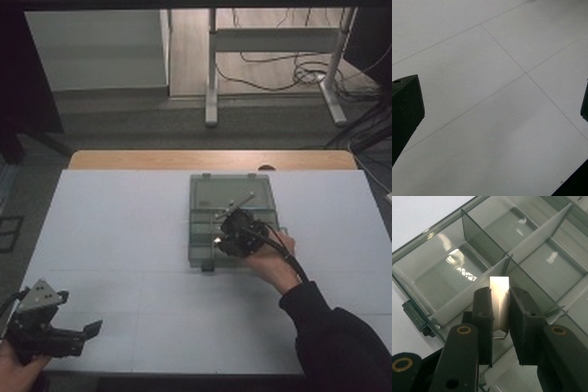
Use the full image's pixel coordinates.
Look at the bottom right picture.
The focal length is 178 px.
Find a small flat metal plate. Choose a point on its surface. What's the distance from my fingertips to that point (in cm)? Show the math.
Where the fingertips would meet: at (498, 304), depth ≈ 11.2 cm
Small flat metal plate: at (499, 298), depth ≈ 9.6 cm
Forward = object depth − fingertip depth = 9.6 − 11.2 = -1.6 cm
Right of the fingertips ≈ -0.1 cm
Down from the fingertips ≈ -0.4 cm
Distance = √(forward² + right² + down²) = √((-1.6)² + (-0.1)² + (-0.4)²) = 1.7 cm
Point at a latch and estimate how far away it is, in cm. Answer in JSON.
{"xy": [416, 318], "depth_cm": 11.3}
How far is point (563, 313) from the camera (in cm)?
10.5
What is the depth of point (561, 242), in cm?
16.4
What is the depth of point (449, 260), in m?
0.156
